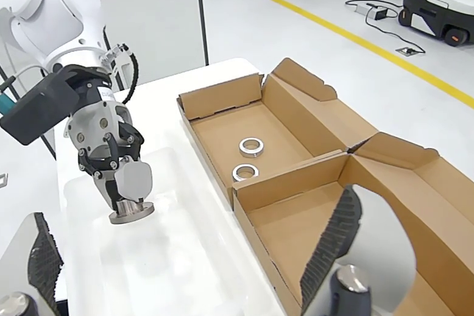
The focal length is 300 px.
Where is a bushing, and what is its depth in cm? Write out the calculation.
Pixel: (131, 211)
Opposite edges: (109, 215), (152, 204)
Apparent size = √((152 − 109)² + (215 − 204)²) = 44 px
Actual size ≈ 5.5 cm
Distance from the camera = focal length × actual size / apparent size = 300 × 5.5 / 44 = 37.5 cm
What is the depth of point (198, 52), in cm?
115.2
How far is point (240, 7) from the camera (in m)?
2.97
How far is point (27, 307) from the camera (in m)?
0.07
